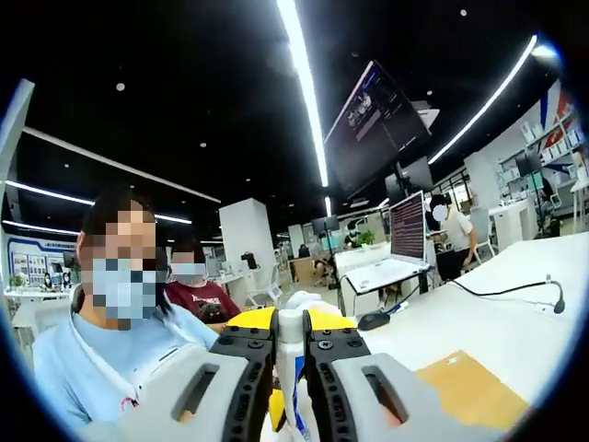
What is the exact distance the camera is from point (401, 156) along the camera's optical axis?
1.836 feet

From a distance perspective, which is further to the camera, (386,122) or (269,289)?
(269,289)

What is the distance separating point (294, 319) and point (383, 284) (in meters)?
0.52

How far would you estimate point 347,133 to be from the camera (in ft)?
2.59

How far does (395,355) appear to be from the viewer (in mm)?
288

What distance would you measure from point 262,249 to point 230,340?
15.075 ft

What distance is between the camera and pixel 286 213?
224.09 inches

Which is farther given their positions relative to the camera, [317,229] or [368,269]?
[317,229]

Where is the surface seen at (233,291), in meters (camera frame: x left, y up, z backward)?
(0.986, -1.183, -3.002)

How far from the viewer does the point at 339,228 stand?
4231 mm

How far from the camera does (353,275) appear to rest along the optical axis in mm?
741

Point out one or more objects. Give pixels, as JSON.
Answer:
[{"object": "small microphone", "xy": [559, 308]}]

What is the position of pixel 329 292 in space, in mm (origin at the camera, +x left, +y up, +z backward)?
(-748, -1422, -3632)

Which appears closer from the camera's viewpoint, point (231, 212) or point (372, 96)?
point (372, 96)

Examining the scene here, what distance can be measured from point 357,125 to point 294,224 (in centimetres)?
493.9

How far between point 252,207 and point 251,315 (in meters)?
4.70

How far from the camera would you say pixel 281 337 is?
0.320 ft

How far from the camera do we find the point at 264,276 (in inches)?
152.18
